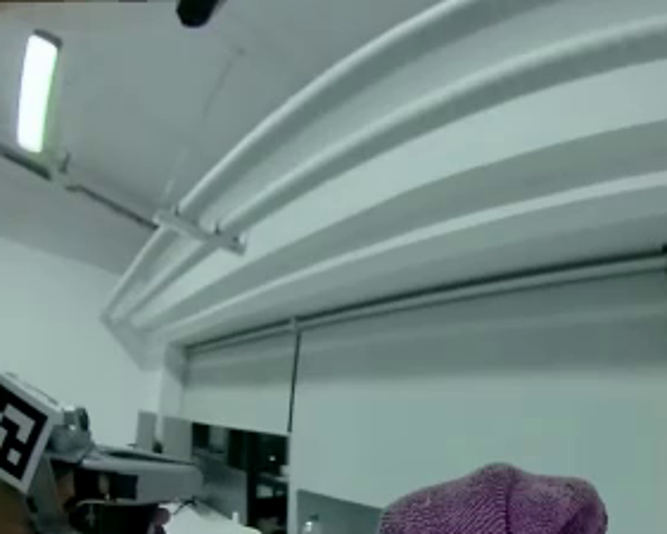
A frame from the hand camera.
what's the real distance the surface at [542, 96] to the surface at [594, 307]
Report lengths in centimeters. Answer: The straight-line distance between the surface at [542, 96] and the surface at [594, 307] is 66.6 cm.
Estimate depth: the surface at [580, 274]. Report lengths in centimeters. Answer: Measured from the camera, the surface at [580, 274] is 90.9 cm away.
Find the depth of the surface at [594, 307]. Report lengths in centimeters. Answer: The distance between the lens and the surface at [594, 307] is 86.0 cm.
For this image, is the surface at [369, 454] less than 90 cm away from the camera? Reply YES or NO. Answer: NO
